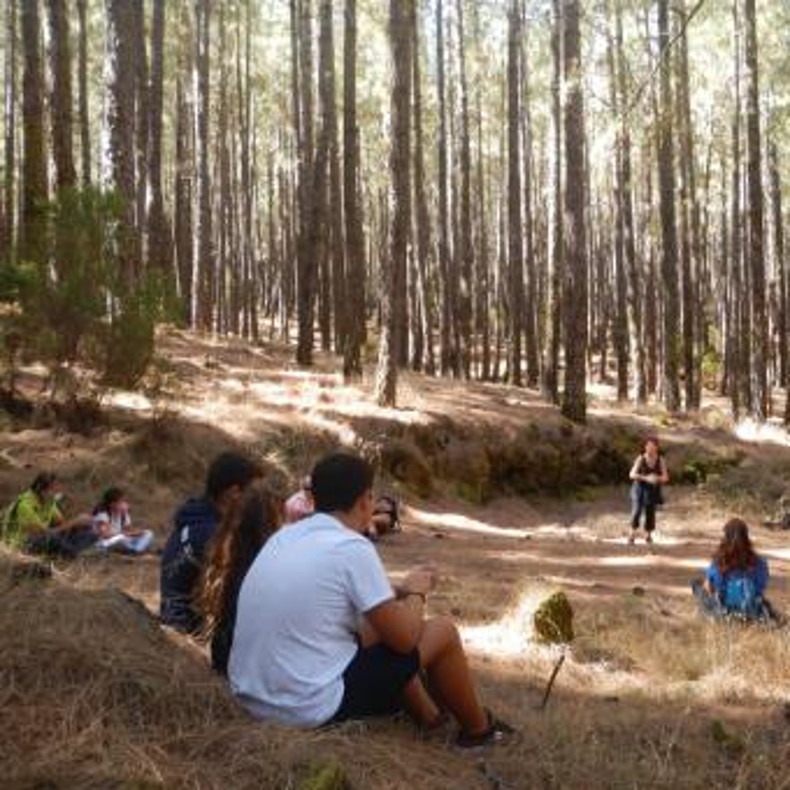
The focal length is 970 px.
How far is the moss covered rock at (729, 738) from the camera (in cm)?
471.1
